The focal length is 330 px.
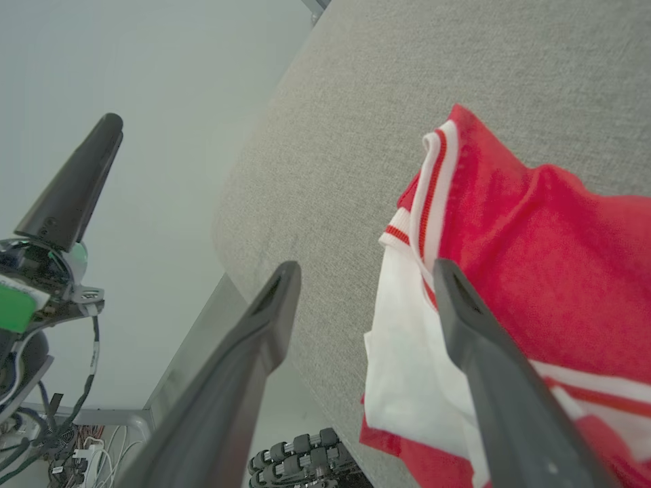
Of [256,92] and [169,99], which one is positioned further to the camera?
[256,92]

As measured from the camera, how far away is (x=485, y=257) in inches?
5.29

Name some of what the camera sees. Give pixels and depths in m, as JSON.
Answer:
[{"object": "garment", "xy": [597, 271], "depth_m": 0.113}]

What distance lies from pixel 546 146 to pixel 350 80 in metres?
0.210

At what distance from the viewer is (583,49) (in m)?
0.158

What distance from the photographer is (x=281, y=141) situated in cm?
37.5

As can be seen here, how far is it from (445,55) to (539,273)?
18.2 cm

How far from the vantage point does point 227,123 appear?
0.842 metres

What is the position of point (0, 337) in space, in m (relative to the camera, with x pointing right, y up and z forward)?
(-0.177, -0.051, 0.188)

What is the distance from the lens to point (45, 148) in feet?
2.233

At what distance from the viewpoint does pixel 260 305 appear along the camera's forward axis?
92 millimetres

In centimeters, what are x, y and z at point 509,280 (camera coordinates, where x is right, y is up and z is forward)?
(7.4, -1.5, 12.9)

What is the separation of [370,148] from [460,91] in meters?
0.074

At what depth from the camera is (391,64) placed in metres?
0.275

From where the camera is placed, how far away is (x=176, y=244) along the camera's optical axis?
812 mm

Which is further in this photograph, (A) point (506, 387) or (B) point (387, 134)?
(B) point (387, 134)

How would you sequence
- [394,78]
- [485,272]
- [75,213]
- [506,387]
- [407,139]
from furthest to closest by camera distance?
[394,78] → [407,139] → [75,213] → [485,272] → [506,387]
